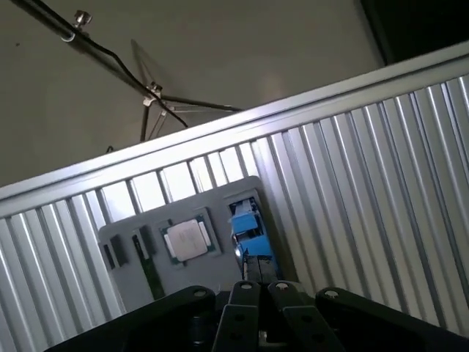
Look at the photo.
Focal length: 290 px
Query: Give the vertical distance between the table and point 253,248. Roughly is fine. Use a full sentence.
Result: Relative to the table, the height of point 253,248 is 16 cm.
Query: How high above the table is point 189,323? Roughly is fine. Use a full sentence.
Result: Point 189,323 is 25 cm above the table.
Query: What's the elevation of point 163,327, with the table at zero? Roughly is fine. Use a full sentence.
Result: Point 163,327 is 25 cm above the table.
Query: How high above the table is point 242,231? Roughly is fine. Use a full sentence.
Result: Relative to the table, the height of point 242,231 is 14 cm.
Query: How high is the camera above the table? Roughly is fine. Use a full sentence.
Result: The lens's height over the table is 35 cm.
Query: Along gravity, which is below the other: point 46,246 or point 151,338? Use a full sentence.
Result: The one that's lower is point 46,246.
